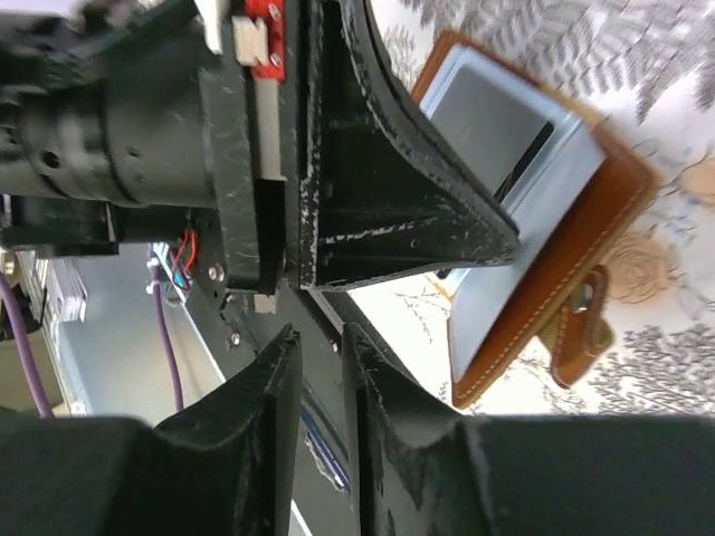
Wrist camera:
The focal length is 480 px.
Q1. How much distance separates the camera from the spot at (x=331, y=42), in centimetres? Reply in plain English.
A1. The z-distance from the camera to the spot at (x=331, y=42) is 11.7 centimeters.

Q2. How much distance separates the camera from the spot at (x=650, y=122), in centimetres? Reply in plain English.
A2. The z-distance from the camera to the spot at (x=650, y=122) is 18.5 centimeters.

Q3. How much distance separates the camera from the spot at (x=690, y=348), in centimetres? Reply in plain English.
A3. The z-distance from the camera to the spot at (x=690, y=348) is 18.1 centimeters.

